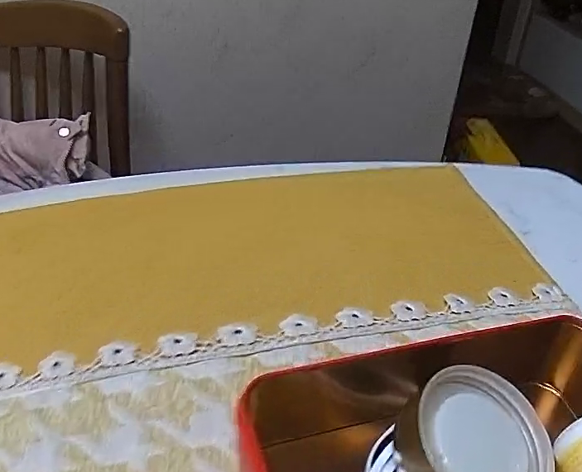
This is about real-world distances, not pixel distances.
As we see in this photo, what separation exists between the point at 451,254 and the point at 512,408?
17.2cm

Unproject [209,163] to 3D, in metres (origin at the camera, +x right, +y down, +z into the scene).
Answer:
(-0.166, -0.150, 1.250)

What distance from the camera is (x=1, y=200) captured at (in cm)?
46.4

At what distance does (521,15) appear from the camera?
109.17 inches

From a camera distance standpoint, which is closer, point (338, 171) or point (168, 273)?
point (168, 273)

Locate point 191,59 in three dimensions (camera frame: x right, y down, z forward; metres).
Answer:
(-0.190, -0.333, 1.117)

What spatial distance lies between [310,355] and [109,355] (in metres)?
0.114

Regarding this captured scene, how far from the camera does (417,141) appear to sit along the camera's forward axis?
1.362 metres

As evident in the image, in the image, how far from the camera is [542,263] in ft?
1.415

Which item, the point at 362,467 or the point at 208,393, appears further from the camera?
the point at 208,393

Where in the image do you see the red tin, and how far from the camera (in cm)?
(580,323), 28.6 cm

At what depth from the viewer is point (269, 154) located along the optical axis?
50.36 inches

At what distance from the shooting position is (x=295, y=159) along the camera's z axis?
4.266 ft

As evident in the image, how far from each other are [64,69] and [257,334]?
774 mm

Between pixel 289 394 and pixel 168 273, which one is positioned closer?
pixel 289 394

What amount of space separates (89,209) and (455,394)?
12.10 inches

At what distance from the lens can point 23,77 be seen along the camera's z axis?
0.984m

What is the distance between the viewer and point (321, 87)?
48.09 inches
